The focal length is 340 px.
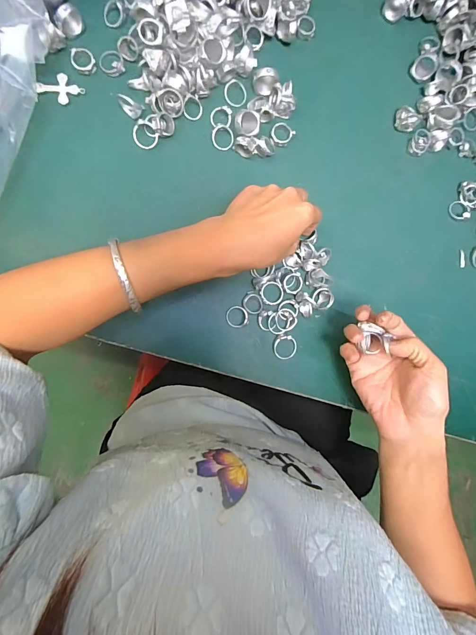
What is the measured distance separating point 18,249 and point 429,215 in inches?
17.26

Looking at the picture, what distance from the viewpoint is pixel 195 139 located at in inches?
13.98

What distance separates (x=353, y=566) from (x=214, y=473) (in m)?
0.10

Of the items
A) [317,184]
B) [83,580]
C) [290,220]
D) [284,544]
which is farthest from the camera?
[317,184]

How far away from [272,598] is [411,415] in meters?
0.18

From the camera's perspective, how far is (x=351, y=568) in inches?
8.42

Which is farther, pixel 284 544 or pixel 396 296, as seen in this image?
pixel 396 296

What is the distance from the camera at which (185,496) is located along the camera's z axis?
21.1 centimetres

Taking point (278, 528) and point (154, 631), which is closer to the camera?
point (154, 631)

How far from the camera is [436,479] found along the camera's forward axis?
0.30 m

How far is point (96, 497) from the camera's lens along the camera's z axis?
0.732 ft

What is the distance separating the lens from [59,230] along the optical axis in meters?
0.33

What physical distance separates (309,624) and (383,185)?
1.299 feet

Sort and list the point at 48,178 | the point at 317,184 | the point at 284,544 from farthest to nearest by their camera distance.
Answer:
the point at 317,184 > the point at 48,178 > the point at 284,544

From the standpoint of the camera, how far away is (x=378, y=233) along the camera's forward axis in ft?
1.29

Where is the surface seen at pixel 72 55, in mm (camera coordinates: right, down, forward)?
(-159, -252, 331)

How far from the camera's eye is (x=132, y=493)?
224mm

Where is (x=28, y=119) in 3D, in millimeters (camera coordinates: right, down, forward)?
(-199, -187, 327)

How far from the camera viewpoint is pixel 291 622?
17.8 cm

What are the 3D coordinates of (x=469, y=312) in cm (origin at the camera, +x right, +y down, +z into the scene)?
(27.2, -0.6, 40.4)

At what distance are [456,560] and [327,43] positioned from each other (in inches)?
21.29

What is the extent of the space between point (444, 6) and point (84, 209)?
456 mm

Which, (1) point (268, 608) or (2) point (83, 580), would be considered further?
(1) point (268, 608)
